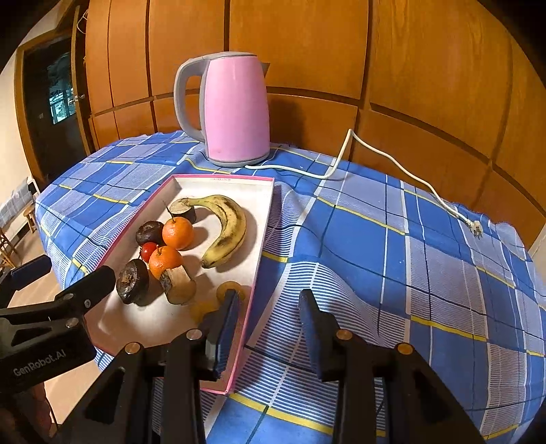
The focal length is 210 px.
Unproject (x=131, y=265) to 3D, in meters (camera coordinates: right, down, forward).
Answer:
(-0.142, 0.028, 0.184)

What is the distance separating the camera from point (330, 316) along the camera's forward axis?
0.298 ft

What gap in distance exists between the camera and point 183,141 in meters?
0.56

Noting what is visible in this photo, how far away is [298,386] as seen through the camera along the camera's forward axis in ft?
0.47

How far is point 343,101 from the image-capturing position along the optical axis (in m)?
0.40

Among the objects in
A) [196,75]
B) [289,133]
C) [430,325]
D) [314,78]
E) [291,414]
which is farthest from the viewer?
[289,133]

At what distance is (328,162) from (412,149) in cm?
22.0

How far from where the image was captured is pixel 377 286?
22.3 centimetres

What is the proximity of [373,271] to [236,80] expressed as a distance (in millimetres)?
380

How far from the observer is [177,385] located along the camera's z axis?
48 millimetres

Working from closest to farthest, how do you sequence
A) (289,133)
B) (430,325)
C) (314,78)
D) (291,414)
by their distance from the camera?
(291,414) → (430,325) → (314,78) → (289,133)

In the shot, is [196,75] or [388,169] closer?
[196,75]

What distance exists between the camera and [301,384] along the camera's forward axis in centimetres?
14.3

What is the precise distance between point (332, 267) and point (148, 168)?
0.46 m

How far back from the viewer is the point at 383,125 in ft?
1.27

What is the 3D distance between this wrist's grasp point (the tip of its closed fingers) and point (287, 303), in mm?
80

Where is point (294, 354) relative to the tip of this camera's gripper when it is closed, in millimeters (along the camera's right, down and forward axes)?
(22, 65, 35)

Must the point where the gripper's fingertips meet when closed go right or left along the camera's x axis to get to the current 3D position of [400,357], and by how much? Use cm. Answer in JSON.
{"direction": "right", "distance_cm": 4.9}

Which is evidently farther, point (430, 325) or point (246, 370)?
point (430, 325)

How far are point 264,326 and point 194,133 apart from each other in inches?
15.16

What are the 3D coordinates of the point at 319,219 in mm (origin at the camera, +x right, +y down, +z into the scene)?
(74, -28, 300)

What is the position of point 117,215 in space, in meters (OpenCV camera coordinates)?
(-0.268, -0.041, 0.300)

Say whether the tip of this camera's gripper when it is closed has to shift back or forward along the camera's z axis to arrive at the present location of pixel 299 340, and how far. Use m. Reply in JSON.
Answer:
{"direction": "forward", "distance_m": 0.045}

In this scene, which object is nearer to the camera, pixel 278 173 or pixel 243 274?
pixel 243 274

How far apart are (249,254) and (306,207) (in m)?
0.13

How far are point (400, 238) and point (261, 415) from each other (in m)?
0.30

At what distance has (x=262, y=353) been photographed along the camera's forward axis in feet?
0.54
